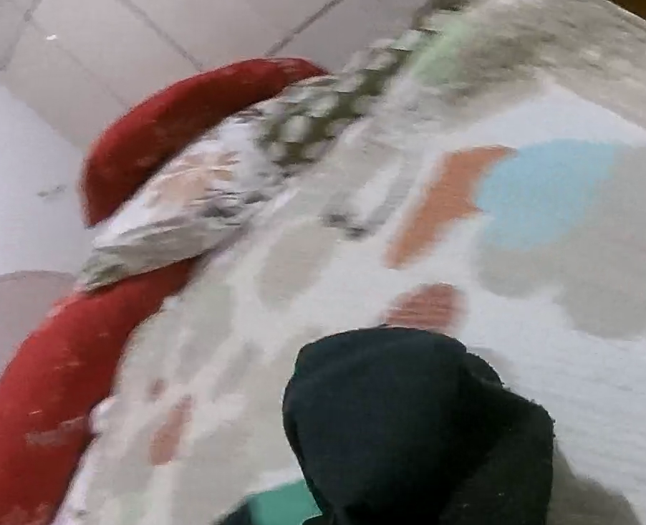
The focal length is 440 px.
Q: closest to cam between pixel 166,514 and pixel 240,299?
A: Pixel 166,514.
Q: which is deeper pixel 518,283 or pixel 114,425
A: Pixel 114,425 is the farther one.
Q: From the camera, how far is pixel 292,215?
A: 20.8 in from the camera.
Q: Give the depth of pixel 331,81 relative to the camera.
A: Depth: 25.4 in.
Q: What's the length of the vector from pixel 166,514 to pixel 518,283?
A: My estimate is 13.2 in.
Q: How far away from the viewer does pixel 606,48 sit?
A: About 10.3 in.
